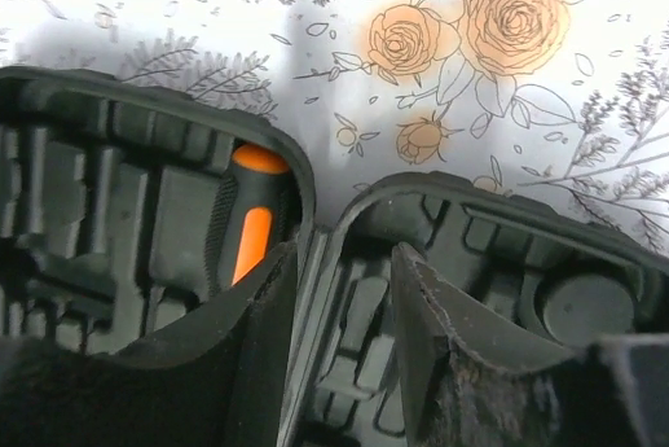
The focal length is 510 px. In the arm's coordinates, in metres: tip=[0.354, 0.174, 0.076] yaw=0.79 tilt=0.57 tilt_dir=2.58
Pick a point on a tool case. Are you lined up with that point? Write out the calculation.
Tool case: at (91, 202)
Going straight down, the gripper lands at: (360, 202)
Gap right in the image ≈ -0.112 m
Gap up in the image ≈ -0.005 m
Image right, in the arm's axes = (cos(yaw), sin(yaw)) = (cos(0.79), sin(0.79)) = (0.704, 0.710)
Image up, in the arm's axes = (-sin(yaw), cos(yaw)) = (-0.710, 0.704)
Move = gap right × image right + gap up × image up = -0.112 × (0.704, 0.710) + (-0.005) × (-0.710, 0.704) = (-0.075, -0.083) m
Goal = tip + move = (0.354, 0.174) + (-0.075, -0.083) = (0.279, 0.091) m
Distance to move = √((-0.075)² + (-0.083)²) = 0.112 m
Lined up (within 0.02 m)? 0.112 ≥ 0.02, so no
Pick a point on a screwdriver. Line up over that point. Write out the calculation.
Screwdriver: at (258, 196)
Going straight down, the gripper lands at: (360, 202)
Gap right in the image ≈ -0.036 m
Gap up in the image ≈ 0.004 m
Image right, in the arm's axes = (cos(yaw), sin(yaw)) = (cos(0.79), sin(0.79)) = (0.704, 0.710)
Image up, in the arm's axes = (-sin(yaw), cos(yaw)) = (-0.710, 0.704)
Move = gap right × image right + gap up × image up = -0.036 × (0.704, 0.710) + 0.004 × (-0.710, 0.704) = (-0.028, -0.023) m
Goal = tip + move = (0.354, 0.174) + (-0.028, -0.023) = (0.326, 0.151) m
Distance to move = √((-0.028)² + (-0.023)²) = 0.036 m
Lined up before moving (within 0.02 m)? 0.036 ≥ 0.02, so no
